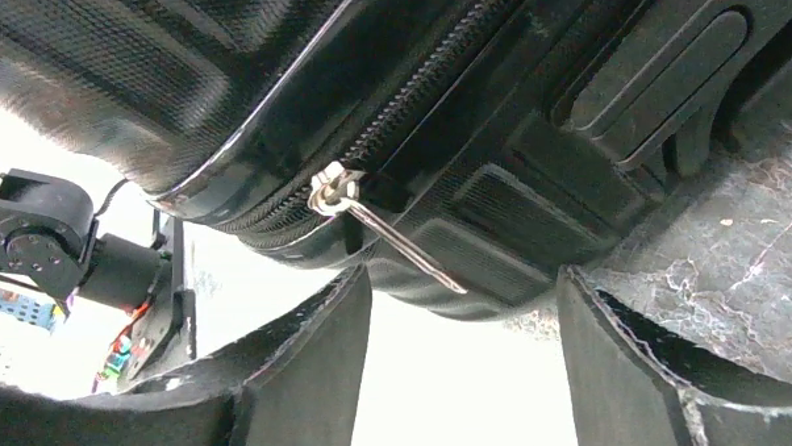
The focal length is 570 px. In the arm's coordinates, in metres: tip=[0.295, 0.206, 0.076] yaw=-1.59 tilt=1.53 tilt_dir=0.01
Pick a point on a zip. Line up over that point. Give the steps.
Zip: pixel (283, 219)
Going straight down, the gripper lands at: (462, 275)
Error right in the image ≈ -0.022 m
Error up in the image ≈ 0.006 m
Image right, in the arm's axes = (cos(yaw), sin(yaw)) = (cos(-1.59), sin(-1.59)) = (-0.019, -1.000)
Image up, in the arm's axes = (-sin(yaw), cos(yaw)) = (1.000, -0.019)
Move = error right × image right + error up × image up = -0.022 × (-0.019, -1.000) + 0.006 × (1.000, -0.019) = (0.006, 0.022) m
Target = tip + move = (0.295, 0.206) + (0.006, 0.022) = (0.301, 0.228) m
Distance to move = √(0.006² + 0.022²) = 0.023 m
Lined up before the move (within 0.02 m)? 0.023 ≥ 0.02, so no
